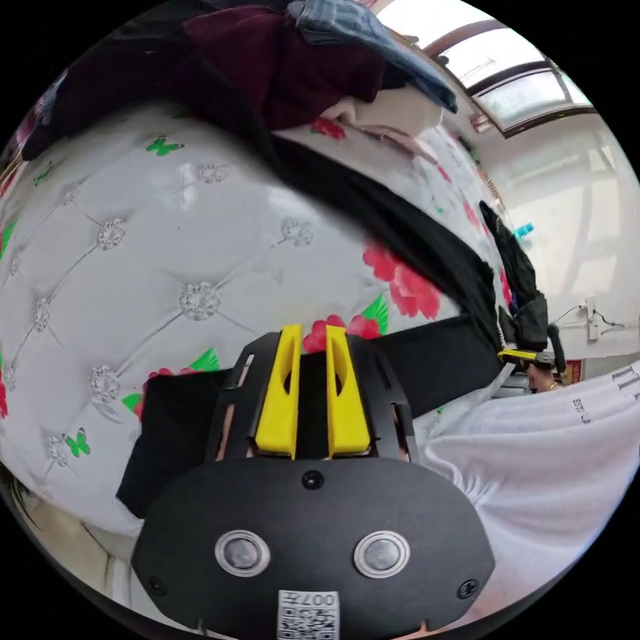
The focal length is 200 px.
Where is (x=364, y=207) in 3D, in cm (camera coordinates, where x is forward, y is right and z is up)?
(24.5, 6.2, 15.7)

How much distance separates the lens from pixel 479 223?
0.570 m

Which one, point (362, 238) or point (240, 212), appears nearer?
point (240, 212)

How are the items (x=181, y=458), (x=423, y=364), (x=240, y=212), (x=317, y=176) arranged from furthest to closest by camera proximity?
1. (x=423, y=364)
2. (x=317, y=176)
3. (x=240, y=212)
4. (x=181, y=458)

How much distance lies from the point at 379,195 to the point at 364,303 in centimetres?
18.2

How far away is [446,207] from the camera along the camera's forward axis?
402 mm

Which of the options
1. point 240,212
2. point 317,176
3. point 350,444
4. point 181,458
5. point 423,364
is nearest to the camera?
point 350,444

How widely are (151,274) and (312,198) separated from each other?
0.628 ft

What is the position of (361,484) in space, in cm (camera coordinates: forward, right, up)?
(4.3, 1.2, -4.6)

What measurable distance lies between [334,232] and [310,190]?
0.062 m

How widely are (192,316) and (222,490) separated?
0.464 ft

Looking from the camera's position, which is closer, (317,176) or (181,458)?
(181,458)

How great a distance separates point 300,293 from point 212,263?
0.286ft

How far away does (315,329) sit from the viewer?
192 mm

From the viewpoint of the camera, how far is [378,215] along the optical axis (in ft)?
0.839

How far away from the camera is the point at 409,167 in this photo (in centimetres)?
35.3

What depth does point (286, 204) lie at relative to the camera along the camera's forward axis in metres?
0.195

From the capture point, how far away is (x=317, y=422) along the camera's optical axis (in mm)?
176

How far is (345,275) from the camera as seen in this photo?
21.6 cm

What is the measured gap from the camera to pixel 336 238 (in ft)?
0.713

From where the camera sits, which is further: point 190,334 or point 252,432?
point 190,334

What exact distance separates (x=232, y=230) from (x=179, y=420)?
0.578ft

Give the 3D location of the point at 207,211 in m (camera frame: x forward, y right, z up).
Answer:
(0.157, -0.109, 0.107)
